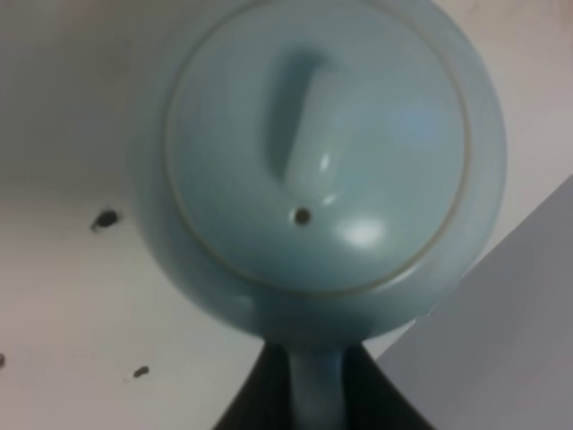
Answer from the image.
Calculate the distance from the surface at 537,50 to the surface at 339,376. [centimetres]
Roughly 21.6cm
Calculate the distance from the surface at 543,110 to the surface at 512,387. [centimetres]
Roughly 23.9cm
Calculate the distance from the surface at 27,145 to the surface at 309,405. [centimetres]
Roughly 12.4cm
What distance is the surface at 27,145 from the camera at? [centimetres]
Roughly 17.2cm
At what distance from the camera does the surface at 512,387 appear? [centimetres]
Roughly 43.2cm
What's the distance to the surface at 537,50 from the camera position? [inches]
Roughly 10.1in
